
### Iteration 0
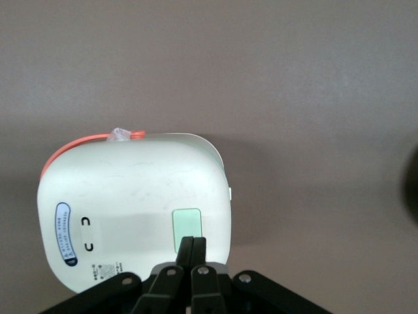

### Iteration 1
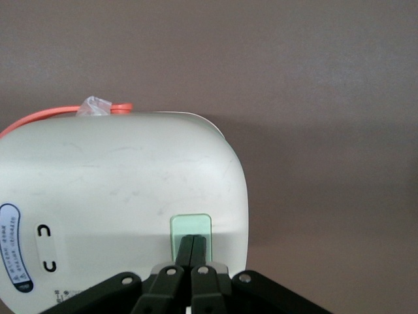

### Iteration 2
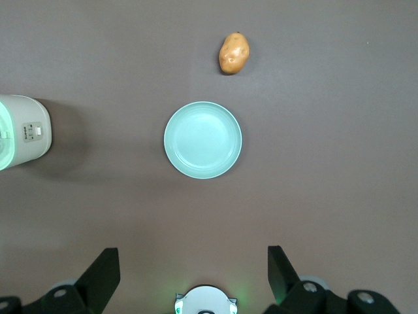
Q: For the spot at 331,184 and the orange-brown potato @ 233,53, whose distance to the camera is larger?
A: The spot at 331,184.
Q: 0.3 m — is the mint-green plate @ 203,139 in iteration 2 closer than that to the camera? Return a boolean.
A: False
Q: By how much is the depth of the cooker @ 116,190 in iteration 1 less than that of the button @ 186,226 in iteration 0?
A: 0.076 m.
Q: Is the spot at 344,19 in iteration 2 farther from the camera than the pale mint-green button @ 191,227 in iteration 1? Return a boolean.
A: True
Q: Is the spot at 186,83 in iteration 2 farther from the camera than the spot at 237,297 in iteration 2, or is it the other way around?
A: The spot at 237,297 in iteration 2.
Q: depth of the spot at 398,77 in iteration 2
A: 0.634 m.
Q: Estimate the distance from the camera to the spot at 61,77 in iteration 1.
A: 0.317 m.
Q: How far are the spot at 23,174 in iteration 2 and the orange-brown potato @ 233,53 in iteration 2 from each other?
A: 0.639 m.
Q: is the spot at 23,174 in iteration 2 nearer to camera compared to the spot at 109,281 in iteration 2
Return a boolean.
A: False
